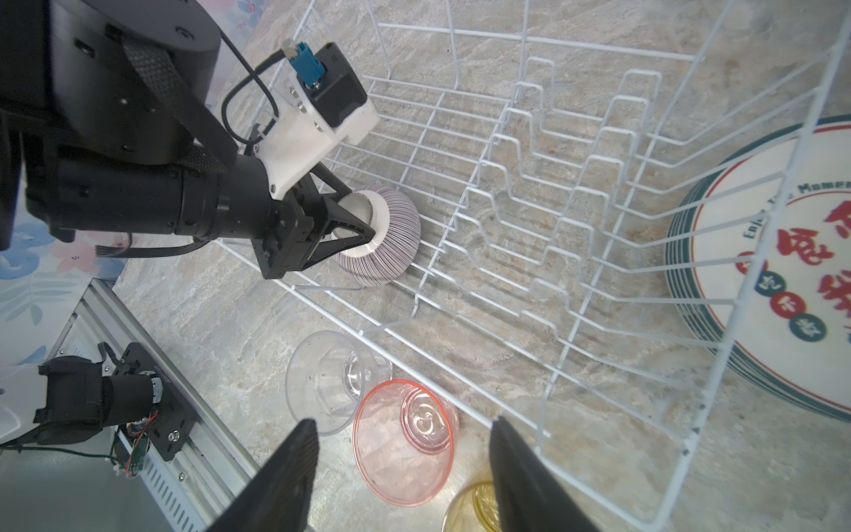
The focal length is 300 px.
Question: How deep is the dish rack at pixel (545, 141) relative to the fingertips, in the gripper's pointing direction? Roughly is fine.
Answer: 30 cm forward.

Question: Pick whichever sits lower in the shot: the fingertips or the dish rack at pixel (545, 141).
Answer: The fingertips.

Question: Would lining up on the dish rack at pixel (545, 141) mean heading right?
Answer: yes

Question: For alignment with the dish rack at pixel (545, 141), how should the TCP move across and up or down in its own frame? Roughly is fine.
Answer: 17 cm right / 5 cm up.

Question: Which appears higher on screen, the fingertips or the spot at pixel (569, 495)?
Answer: The fingertips.

